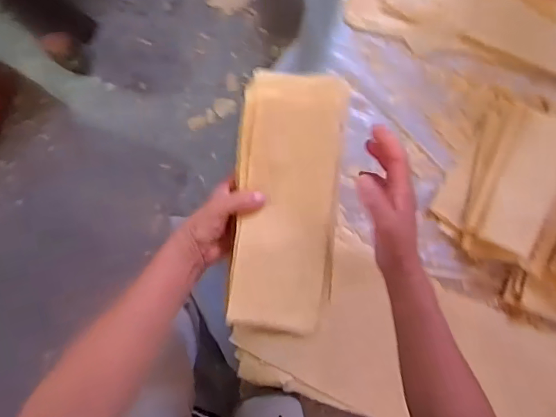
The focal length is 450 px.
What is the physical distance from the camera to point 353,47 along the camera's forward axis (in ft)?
2.799

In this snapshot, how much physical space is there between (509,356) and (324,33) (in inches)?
28.12

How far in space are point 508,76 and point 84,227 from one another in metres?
1.158

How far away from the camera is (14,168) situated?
4.131 feet

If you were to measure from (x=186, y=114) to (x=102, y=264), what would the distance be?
20.27 inches

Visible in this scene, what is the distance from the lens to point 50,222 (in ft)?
4.305

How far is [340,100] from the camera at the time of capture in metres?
0.494

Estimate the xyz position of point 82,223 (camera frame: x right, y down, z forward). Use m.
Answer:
(-0.575, 0.043, 1.337)

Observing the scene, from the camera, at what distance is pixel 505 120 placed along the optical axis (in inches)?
32.89

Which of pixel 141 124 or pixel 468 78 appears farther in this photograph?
pixel 141 124

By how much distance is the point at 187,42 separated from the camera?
121.9cm

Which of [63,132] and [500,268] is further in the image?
[63,132]

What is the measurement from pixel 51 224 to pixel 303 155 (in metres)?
1.073

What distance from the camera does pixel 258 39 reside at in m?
1.299

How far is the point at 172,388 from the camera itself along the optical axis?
2.982ft

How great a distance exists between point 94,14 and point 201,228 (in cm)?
96.0

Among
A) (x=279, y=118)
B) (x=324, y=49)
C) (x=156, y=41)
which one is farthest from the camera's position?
(x=156, y=41)

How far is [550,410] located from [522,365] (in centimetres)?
9.9

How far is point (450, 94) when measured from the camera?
844mm

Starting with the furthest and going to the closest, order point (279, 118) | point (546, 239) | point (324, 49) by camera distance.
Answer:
point (324, 49) > point (546, 239) > point (279, 118)

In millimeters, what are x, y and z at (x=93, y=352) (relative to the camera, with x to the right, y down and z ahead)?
(-170, 132, 421)

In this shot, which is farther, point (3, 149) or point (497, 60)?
point (3, 149)

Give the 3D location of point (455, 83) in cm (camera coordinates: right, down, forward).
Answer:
(33.2, -23.4, 83.9)
